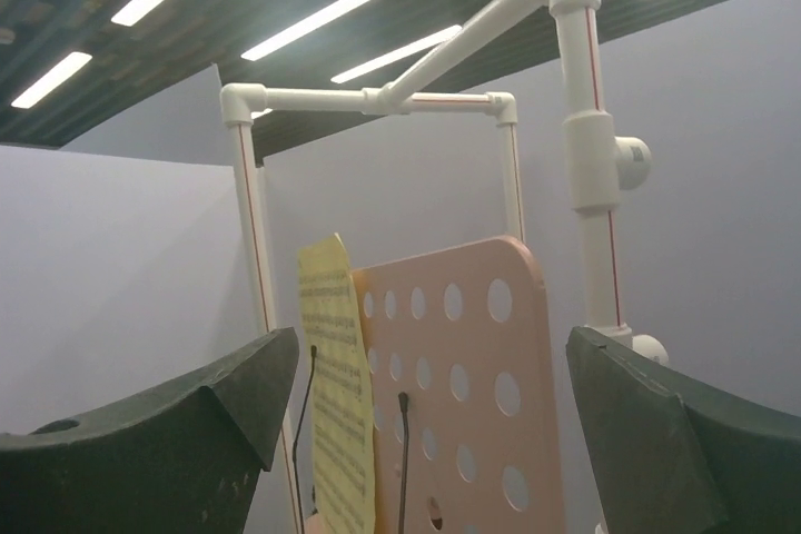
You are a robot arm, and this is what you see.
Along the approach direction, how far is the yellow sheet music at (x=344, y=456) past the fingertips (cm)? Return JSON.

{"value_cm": 7.6}

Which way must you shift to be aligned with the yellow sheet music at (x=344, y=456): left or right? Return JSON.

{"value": "left"}

